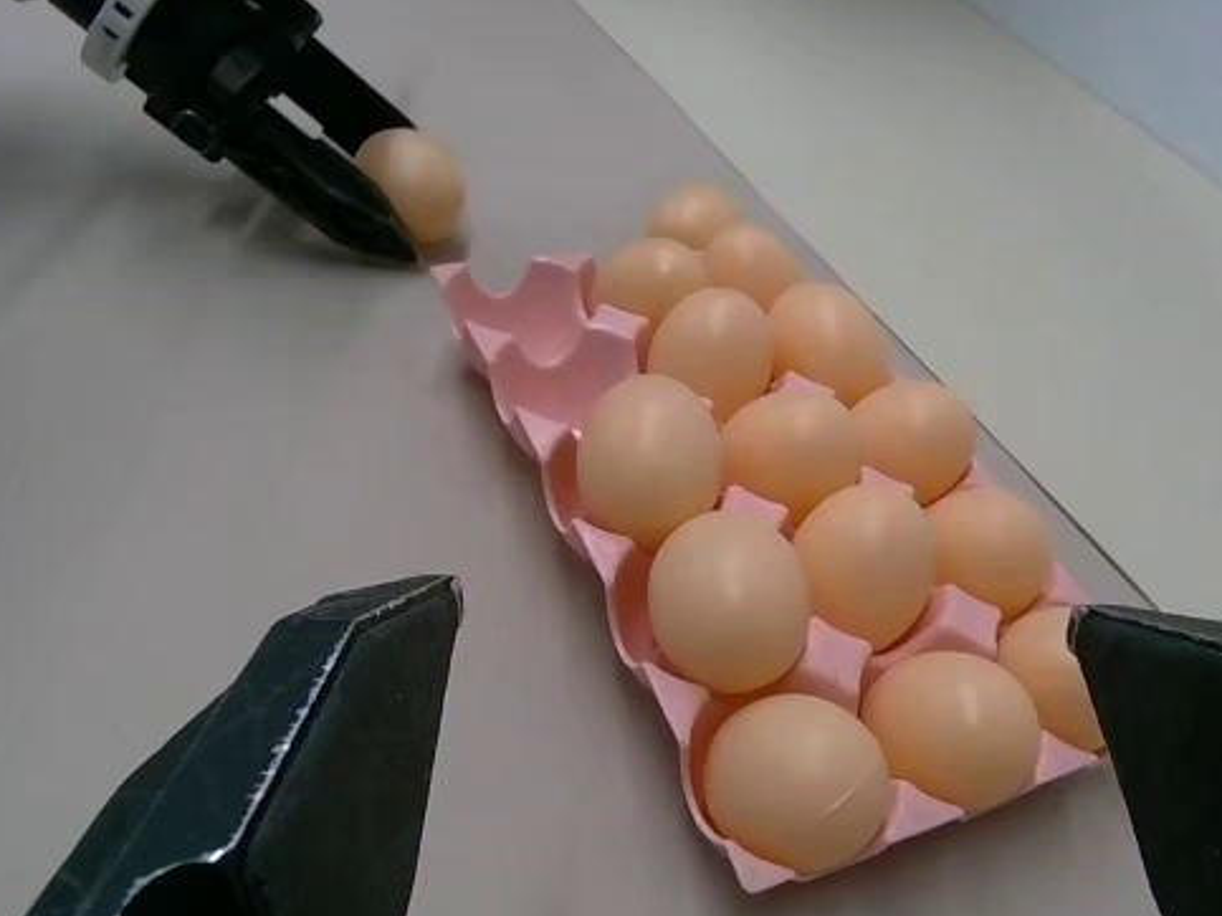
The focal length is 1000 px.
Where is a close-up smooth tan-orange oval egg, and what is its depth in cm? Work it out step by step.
Pixel: (952, 719)
Edge pixels: (871, 690), (1036, 760)
Size in the image = sqrt((1036 - 871)**2 + (760 - 690)**2) = 179 px
Real size ~ 4.1 cm
Distance = focal length * real size / size in the image = 1000 * 4.1 / 179 = 22.9 cm
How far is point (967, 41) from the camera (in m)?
0.822
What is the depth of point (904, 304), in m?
0.462
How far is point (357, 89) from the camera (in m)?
0.387
